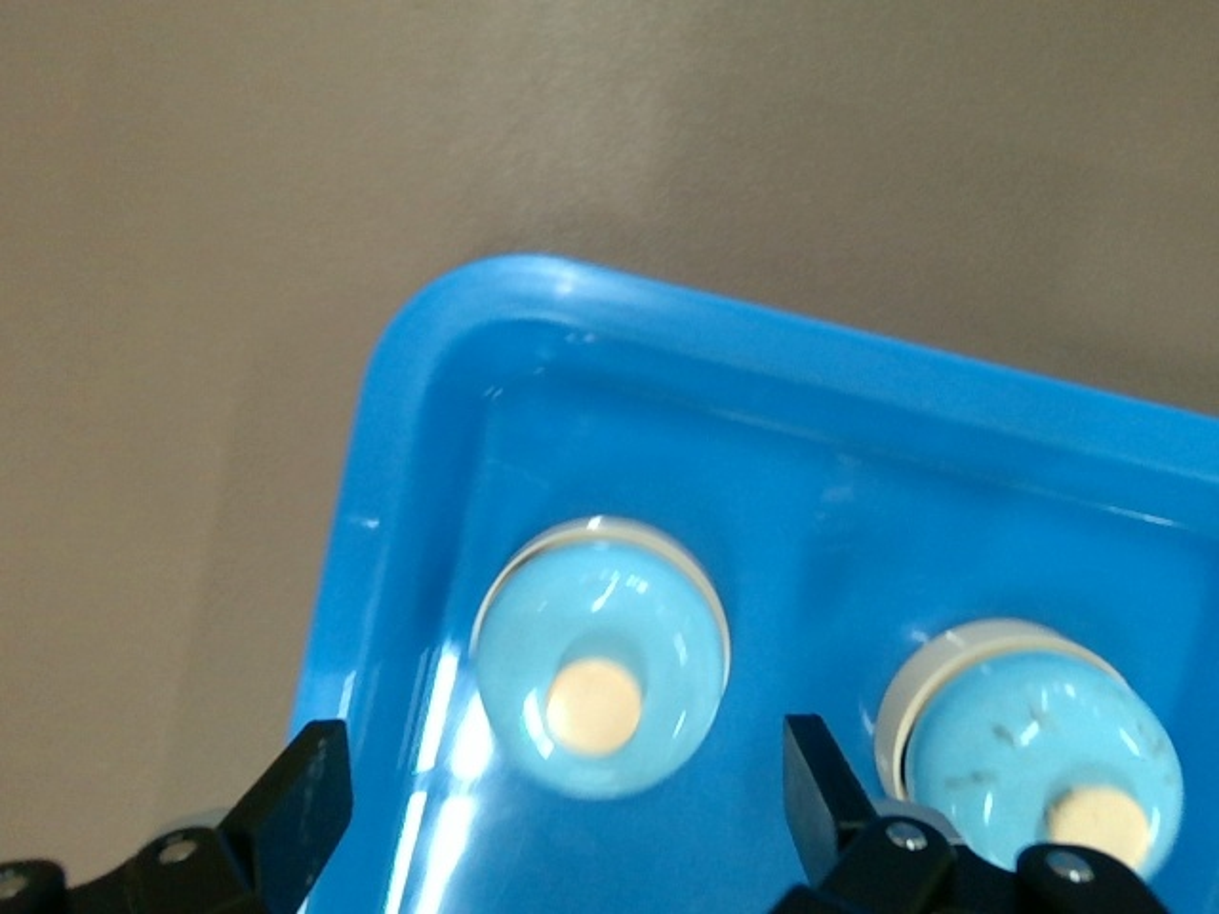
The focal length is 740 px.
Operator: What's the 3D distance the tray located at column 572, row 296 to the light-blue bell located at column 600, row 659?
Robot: Around 7.6 cm.
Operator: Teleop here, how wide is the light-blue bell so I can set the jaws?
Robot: It's about 5.7 cm across.
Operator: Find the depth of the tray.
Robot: Approximately 15.5 cm.
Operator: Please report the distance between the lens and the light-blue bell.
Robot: About 15.3 cm from the camera.
